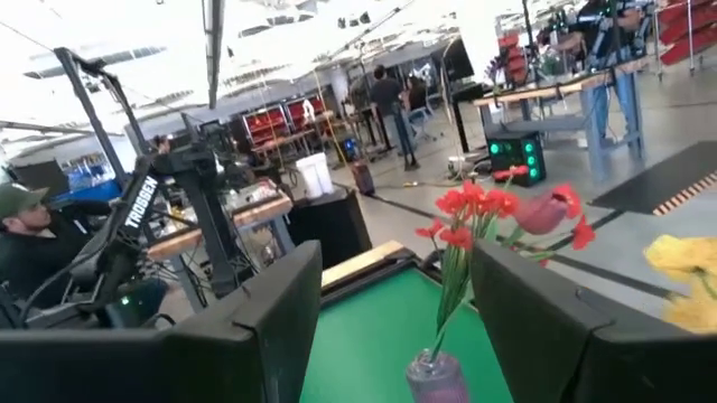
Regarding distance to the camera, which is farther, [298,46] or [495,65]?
[298,46]

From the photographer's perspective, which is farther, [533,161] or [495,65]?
[495,65]

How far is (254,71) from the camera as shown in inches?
188.93

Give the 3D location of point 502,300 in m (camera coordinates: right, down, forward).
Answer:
(0.034, 0.024, 0.086)

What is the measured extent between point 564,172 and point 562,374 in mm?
3846

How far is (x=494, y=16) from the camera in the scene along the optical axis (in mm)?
3818

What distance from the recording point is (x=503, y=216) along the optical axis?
363mm

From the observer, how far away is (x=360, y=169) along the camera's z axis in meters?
4.788

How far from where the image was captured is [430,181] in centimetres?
441.7

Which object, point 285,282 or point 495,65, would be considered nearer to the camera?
point 285,282

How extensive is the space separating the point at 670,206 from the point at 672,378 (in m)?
2.994

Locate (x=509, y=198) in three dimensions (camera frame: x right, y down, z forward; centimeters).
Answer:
(15.3, 0.0, 36.4)

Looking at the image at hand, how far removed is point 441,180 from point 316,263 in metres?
4.302

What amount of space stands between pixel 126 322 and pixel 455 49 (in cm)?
410.0

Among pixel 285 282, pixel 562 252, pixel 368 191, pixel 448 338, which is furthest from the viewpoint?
pixel 368 191

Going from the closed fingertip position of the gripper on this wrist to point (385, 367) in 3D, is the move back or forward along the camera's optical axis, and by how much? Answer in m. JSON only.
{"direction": "forward", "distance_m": 0.465}

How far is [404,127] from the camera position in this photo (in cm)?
508.7

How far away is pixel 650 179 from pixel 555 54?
1.257 m

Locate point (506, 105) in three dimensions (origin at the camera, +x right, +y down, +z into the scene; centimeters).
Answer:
(153.6, -95.4, 370.9)

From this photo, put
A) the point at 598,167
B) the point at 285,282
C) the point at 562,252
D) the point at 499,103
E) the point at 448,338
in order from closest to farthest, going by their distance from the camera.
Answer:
the point at 285,282, the point at 448,338, the point at 562,252, the point at 598,167, the point at 499,103

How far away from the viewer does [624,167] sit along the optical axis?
118.02 inches

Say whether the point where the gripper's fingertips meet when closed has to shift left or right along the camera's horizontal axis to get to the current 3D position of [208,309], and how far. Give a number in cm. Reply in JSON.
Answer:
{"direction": "left", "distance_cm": 3.7}

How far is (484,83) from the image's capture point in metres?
3.847

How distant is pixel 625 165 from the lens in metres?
3.041

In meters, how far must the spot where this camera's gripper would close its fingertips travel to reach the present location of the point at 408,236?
3.100

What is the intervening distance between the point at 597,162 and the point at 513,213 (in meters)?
3.287

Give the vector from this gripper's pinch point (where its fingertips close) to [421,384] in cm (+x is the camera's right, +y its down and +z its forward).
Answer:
(6.8, 20.6, 32.8)
